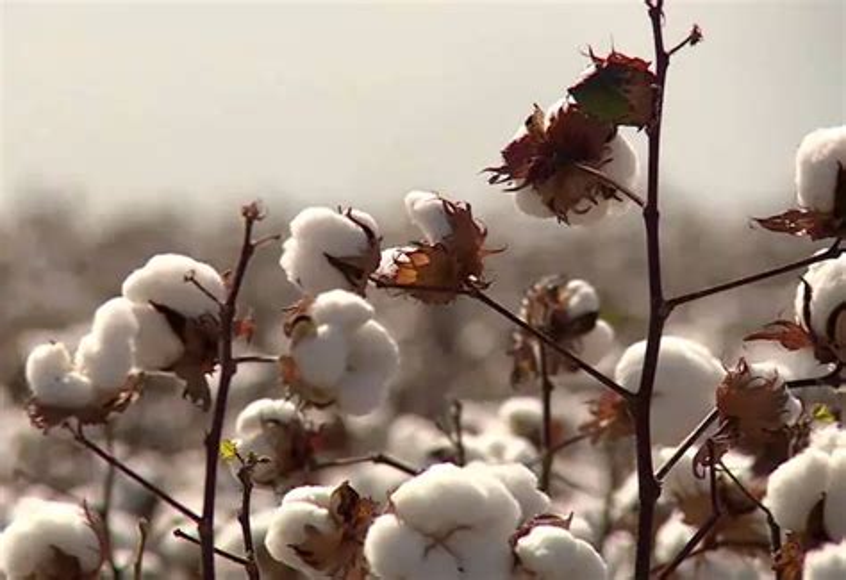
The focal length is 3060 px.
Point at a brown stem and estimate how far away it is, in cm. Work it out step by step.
Position in the image: (225, 386)
Opposite edges: (204, 579), (250, 204)
Size in pixels = √((250 − 204)² + (579 − 204)²) = 378 px
True size ≈ 19.2 cm
Distance = focal length × true size ÷ size in pixels = 3060 × 19.2 ÷ 378 = 155.4 cm
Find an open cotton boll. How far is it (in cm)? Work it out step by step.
Position in the image: (673, 386)
Opposite edges: (661, 341), (689, 430)
Size in pixels = √((689 − 661)² + (430 − 341)²) = 93 px
True size ≈ 5.2 cm
Distance = focal length × true size ÷ size in pixels = 3060 × 5.2 ÷ 93 = 171.1 cm
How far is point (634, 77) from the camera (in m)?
1.449
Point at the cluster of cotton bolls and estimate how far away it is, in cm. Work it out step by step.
Position in the image: (124, 339)
Opposite edges: (36, 413), (211, 268)
Size in pixels = √((211 − 36)² + (413 − 268)²) = 227 px
True size ≈ 12.2 cm
Distance = focal length × true size ÷ size in pixels = 3060 × 12.2 ÷ 227 = 164.5 cm
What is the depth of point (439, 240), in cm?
151.1
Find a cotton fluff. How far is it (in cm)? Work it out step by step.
Position in the image: (345, 354)
Opposite edges: (331, 291), (359, 413)
Size in pixels = √((359 − 331)² + (413 − 291)²) = 125 px
True size ≈ 6.5 cm
Distance = focal length × true size ÷ size in pixels = 3060 × 6.5 ÷ 125 = 159.1 cm
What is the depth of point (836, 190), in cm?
146.9
